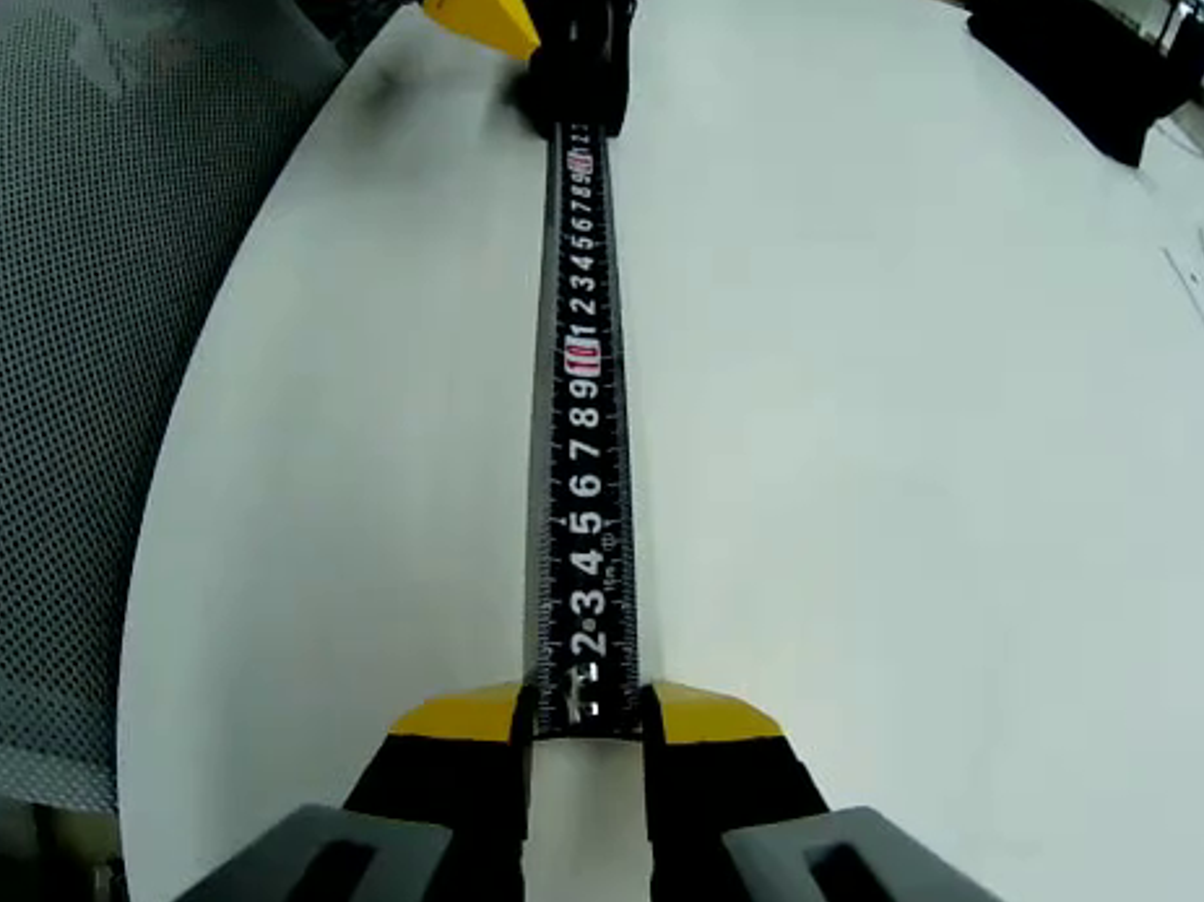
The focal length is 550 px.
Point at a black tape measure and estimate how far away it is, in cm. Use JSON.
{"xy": [586, 674], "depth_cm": 11.4}
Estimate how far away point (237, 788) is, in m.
0.113
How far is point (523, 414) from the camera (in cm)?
16.4
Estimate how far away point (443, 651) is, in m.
0.133
